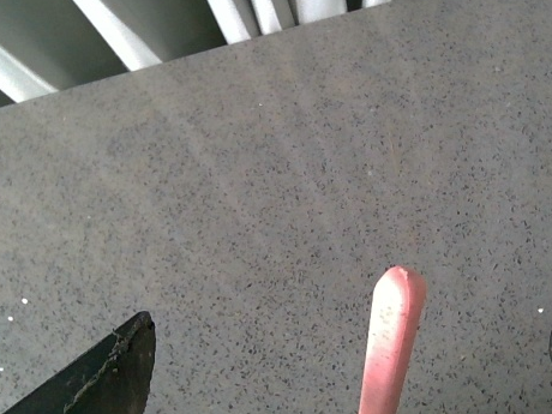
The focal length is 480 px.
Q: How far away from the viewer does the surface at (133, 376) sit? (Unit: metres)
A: 0.089
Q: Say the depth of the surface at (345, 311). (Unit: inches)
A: 11.4
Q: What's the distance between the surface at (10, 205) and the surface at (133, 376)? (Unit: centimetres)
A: 39.2
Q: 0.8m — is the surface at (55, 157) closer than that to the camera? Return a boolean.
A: True
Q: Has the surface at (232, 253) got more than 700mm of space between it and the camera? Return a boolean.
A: False
